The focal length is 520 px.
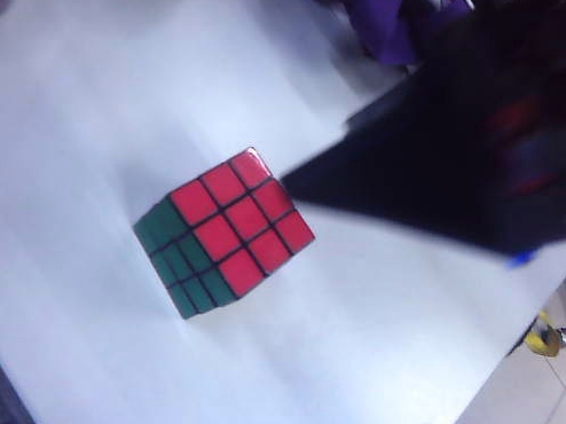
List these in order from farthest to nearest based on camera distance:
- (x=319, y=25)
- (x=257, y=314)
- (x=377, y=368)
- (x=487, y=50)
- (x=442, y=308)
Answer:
(x=319, y=25) > (x=442, y=308) > (x=377, y=368) > (x=257, y=314) > (x=487, y=50)

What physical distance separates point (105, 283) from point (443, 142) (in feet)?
0.583

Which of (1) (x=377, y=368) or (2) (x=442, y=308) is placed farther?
(2) (x=442, y=308)

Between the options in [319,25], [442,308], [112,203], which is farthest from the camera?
[319,25]

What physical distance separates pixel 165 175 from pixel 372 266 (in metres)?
0.152

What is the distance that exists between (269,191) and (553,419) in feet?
5.166

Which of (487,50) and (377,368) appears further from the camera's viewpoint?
(377,368)

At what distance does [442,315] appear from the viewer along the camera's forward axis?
1.216 ft

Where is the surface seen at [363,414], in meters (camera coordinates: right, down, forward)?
(0.048, 0.120, 0.308)

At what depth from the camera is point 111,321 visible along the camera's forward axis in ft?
0.820

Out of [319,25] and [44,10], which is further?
[319,25]

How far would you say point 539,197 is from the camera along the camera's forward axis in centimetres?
12.3

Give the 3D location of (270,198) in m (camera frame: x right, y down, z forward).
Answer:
(-0.006, -0.006, 0.254)

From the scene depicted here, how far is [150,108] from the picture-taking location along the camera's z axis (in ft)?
0.993

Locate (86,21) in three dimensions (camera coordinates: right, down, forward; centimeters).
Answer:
(-11.3, -11.0, 30.0)

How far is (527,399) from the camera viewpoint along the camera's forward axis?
1.463 meters

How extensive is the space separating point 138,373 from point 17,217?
9.4 cm

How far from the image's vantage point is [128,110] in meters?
0.295

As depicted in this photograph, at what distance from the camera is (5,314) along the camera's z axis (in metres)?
0.227

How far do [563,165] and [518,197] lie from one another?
1.2cm

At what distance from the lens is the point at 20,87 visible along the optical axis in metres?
0.266

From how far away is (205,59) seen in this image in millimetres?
337

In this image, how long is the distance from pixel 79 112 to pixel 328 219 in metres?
0.165
